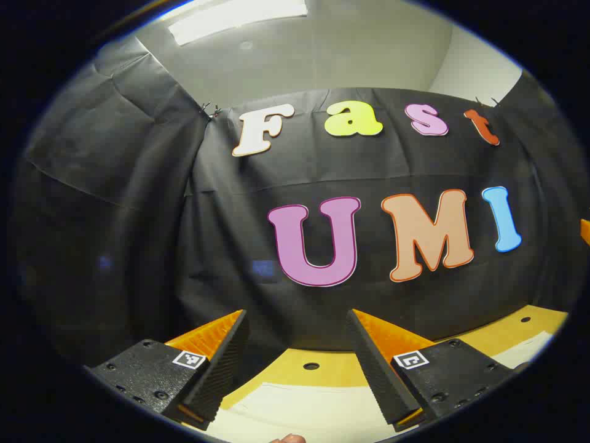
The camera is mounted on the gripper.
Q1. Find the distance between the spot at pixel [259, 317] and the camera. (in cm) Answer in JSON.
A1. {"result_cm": 60.7}

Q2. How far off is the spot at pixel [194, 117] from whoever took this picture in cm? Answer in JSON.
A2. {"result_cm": 72.6}

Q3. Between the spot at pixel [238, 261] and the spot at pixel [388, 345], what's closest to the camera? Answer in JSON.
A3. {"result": "spot at pixel [388, 345]"}

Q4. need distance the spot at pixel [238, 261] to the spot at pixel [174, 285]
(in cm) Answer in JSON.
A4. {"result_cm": 30.0}

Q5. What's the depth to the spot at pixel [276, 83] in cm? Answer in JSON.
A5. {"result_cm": 86.6}

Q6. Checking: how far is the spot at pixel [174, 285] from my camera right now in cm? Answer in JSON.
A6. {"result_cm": 61.8}

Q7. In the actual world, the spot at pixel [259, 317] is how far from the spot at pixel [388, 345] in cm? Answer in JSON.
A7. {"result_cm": 63.6}

